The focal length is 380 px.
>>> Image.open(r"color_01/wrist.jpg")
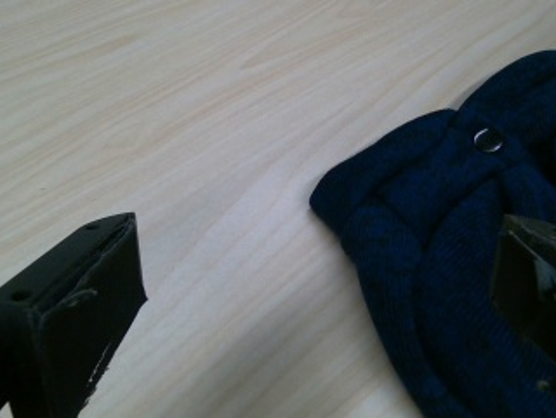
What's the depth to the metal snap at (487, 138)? In this image, the depth of the metal snap at (487, 138) is roughly 0.166 meters.
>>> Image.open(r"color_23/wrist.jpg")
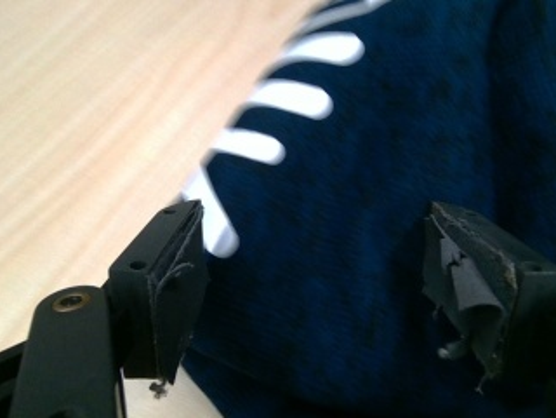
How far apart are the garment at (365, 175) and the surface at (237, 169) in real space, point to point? The 3D distance between the garment at (365, 175) and the surface at (237, 169) comes to 0.038 meters.
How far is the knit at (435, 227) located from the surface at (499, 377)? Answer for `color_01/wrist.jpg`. The straight-line distance between the knit at (435, 227) and the surface at (499, 377) is 0.056 meters.
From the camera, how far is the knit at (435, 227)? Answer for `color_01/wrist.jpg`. From where the picture was taken, the knit at (435, 227) is about 0.147 meters away.
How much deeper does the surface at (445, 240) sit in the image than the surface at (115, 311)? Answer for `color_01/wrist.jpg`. Compared with the surface at (115, 311), the surface at (445, 240) is farther from the lens by 0.063 meters.
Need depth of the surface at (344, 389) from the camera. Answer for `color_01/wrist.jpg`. The distance from the camera to the surface at (344, 389) is 0.143 meters.
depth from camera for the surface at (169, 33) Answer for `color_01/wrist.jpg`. The depth of the surface at (169, 33) is 0.222 meters.
